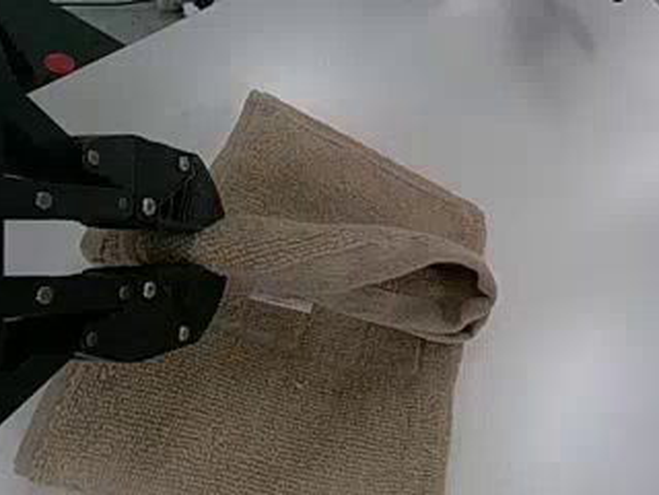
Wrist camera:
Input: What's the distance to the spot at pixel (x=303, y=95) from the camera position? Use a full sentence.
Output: From where the picture was taken, the spot at pixel (x=303, y=95) is about 12.6 in away.
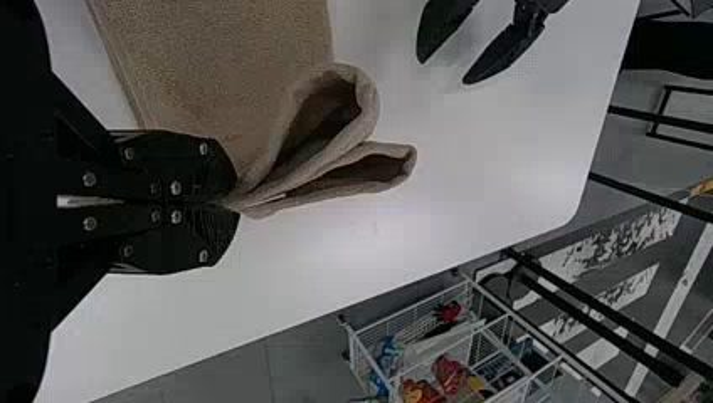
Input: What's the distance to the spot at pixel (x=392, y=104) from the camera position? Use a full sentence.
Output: From where the picture was taken, the spot at pixel (x=392, y=104) is about 16.3 in away.
